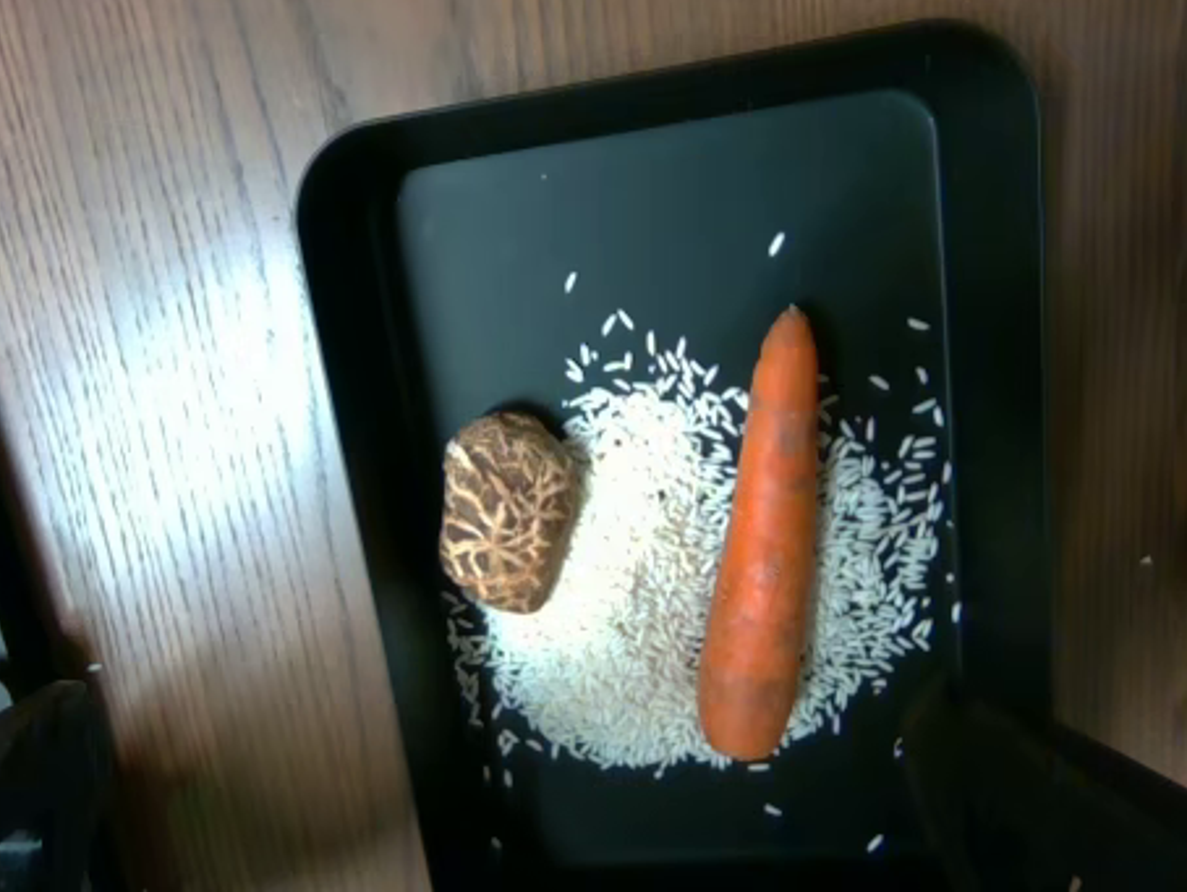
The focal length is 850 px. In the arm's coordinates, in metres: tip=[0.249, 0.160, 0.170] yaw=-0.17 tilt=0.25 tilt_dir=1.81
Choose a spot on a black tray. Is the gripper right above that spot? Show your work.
Black tray: pixel (853, 142)
Spot straight below the gripper: (564, 407)
Offset right in the picture ≈ 0.080 m
Offset up in the picture ≈ 0.079 m
Picture right, in the arm's axes = (cos(yaw), sin(yaw)) = (cos(-0.17), sin(-0.17)) = (0.986, -0.169)
Picture up, in the arm's axes = (-sin(yaw), cos(yaw)) = (0.169, 0.986)
Move = offset right * picture right + offset up * picture up = 0.080 * (0.986, -0.169) + 0.079 * (0.169, 0.986) = (0.092, 0.064) m
Goal = tip + move = (0.249, 0.160) + (0.092, 0.064) = (0.341, 0.224) m
Distance to move = sqrt(0.092^2 + 0.064^2) = 0.112 m
Lined up (within 0.02 m)? 0.112 >= 0.02, so no
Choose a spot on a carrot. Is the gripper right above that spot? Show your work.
Carrot: pixel (759, 602)
Spot straight below the gripper: (564, 407)
Offset right in the picture ≈ 0.060 m
Offset up in the picture ≈ -0.052 m
Picture right, in the arm's axes = (cos(yaw), sin(yaw)) = (cos(-0.17), sin(-0.17)) = (0.986, -0.169)
Picture up, in the arm's axes = (-sin(yaw), cos(yaw)) = (0.169, 0.986)
Move = offset right * picture right + offset up * picture up = 0.060 * (0.986, -0.169) + (-0.052) * (0.169, 0.986) = (0.050, -0.061) m
Goal = tip + move = (0.249, 0.160) + (0.050, -0.061) = (0.299, 0.099) m
Distance to move = sqrt(0.050^2 + (-0.061)^2) = 0.079 m
Lined up (within 0.02 m)? 0.079 >= 0.02, so no
